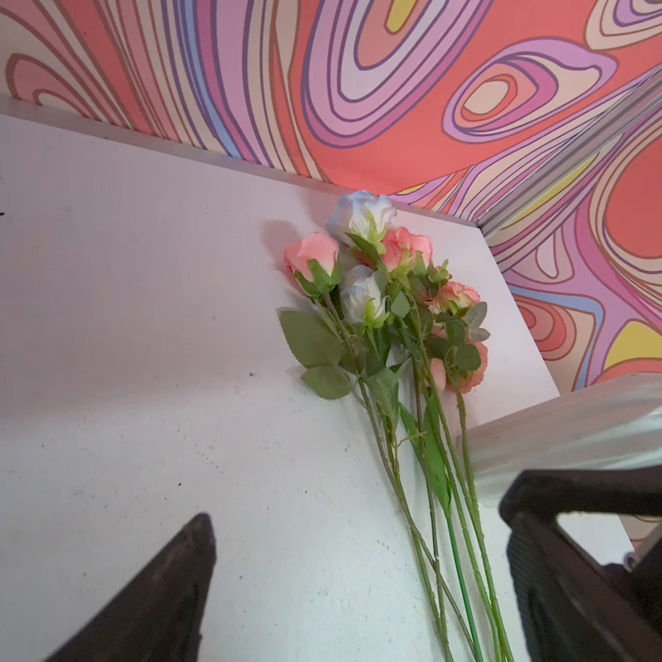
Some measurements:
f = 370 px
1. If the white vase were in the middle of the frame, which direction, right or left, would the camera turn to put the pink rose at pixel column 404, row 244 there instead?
left
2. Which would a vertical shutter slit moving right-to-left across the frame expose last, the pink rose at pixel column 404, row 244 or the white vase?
the pink rose
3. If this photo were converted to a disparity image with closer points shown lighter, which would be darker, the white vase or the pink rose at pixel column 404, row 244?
the pink rose
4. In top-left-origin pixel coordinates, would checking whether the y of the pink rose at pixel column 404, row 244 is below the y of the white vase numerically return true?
yes
